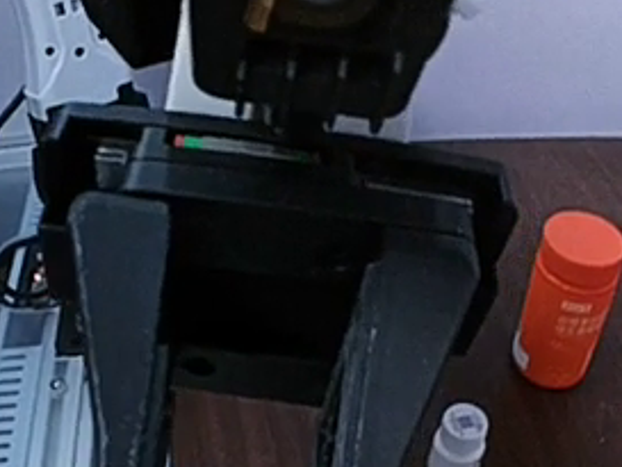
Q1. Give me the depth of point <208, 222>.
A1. About 5.7 inches

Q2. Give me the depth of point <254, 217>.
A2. About 5.7 inches

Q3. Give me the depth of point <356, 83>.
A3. About 4.6 inches

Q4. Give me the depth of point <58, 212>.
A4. About 6.3 inches

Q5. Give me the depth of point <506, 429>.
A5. About 18.2 inches

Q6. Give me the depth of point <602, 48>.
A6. About 29.9 inches

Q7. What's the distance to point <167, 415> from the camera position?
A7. About 5.2 inches

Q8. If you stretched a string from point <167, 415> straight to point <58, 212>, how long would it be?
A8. About 2.1 inches

